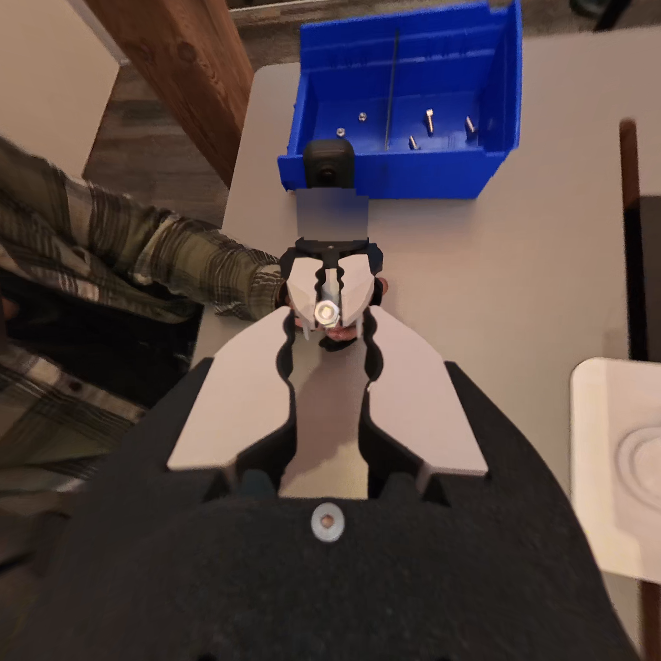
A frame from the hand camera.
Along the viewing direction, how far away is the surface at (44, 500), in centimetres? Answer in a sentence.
It's 47.0cm away.
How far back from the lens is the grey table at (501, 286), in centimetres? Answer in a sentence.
The grey table at (501, 286) sits about 37.5cm away.
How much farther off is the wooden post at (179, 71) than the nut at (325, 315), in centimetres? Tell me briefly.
Something like 40.8cm.
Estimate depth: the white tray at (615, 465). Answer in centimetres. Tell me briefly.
Roughly 31.3cm.
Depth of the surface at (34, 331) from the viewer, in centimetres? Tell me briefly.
About 30.6cm.
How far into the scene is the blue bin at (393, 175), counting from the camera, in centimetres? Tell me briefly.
Around 36.7cm.
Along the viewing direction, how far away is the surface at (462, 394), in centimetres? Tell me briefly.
Roughly 8.1cm.
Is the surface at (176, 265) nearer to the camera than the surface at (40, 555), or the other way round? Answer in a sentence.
The surface at (176, 265) is closer to the camera.
